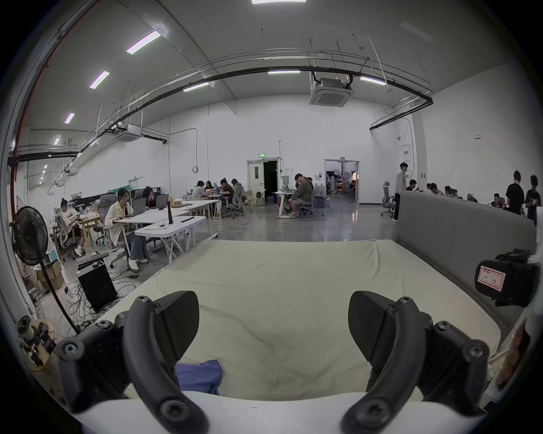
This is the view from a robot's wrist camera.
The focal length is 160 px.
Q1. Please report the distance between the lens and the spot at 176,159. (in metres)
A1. approx. 7.260 metres

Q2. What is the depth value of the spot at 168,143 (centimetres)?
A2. approx. 709.0 centimetres

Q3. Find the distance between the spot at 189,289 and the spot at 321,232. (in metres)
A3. approx. 3.032 metres

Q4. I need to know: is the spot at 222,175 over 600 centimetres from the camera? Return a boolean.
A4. true

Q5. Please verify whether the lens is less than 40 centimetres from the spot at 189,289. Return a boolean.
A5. false

